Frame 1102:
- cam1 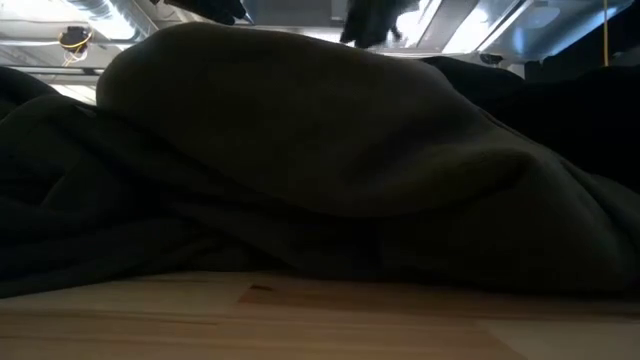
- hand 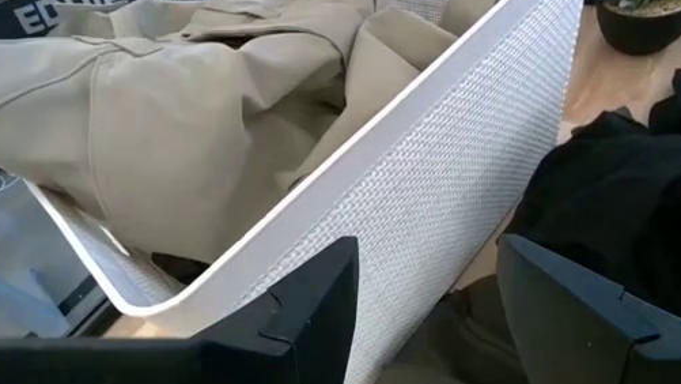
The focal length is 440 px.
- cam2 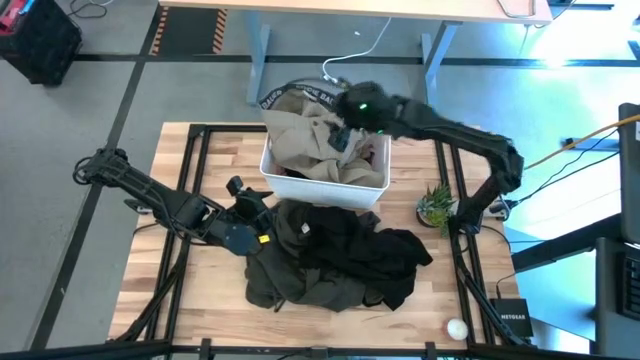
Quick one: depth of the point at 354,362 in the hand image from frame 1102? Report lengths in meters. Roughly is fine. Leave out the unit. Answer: 0.28
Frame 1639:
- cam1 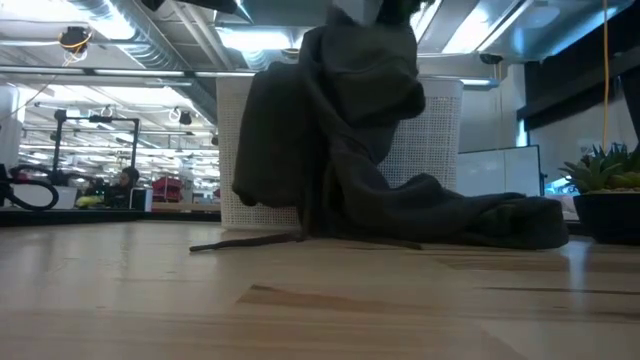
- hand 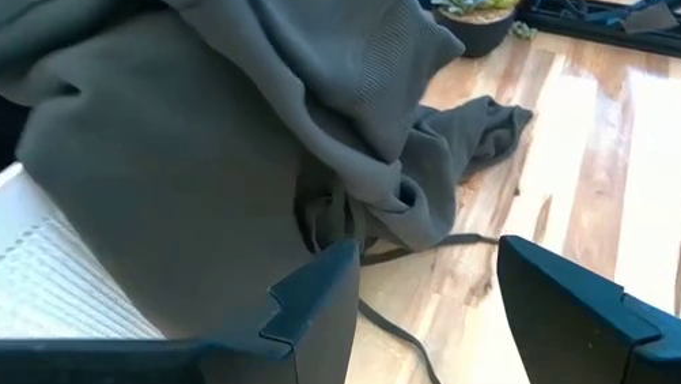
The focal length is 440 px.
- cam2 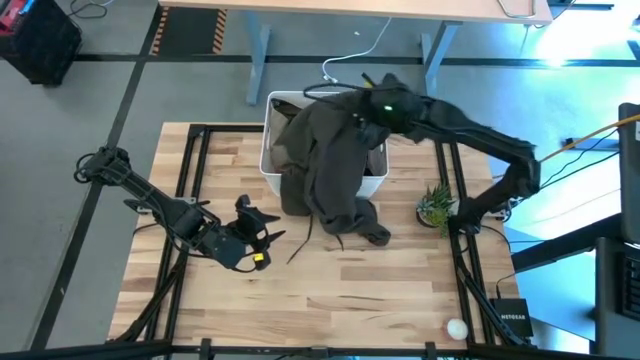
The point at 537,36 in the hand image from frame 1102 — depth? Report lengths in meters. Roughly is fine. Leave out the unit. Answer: 0.28
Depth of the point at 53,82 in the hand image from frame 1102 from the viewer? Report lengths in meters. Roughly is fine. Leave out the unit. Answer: 0.23
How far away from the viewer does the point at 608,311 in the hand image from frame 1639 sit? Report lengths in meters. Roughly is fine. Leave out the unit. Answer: 0.06
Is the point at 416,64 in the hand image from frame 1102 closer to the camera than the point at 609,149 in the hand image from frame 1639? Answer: yes
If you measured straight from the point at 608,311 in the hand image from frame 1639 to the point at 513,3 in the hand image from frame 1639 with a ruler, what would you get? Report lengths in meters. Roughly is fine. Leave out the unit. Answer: 0.56
